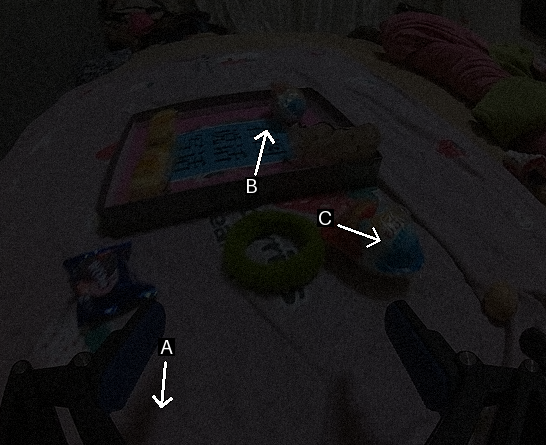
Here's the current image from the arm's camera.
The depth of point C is 161 mm.
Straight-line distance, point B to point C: 251 mm.
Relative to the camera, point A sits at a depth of 124 mm.
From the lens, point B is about 355 mm away.
